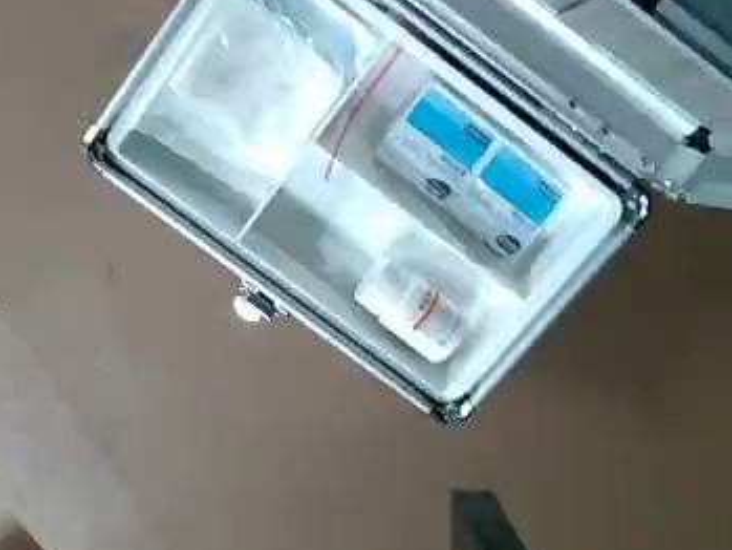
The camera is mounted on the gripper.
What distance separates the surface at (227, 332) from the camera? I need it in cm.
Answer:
56 centimetres
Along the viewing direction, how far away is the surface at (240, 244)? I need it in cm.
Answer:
43 centimetres
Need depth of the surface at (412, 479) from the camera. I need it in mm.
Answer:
594 millimetres
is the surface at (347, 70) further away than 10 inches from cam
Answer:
Yes
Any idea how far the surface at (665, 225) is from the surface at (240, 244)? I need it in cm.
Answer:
28 centimetres
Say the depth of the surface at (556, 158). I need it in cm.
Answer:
43 centimetres
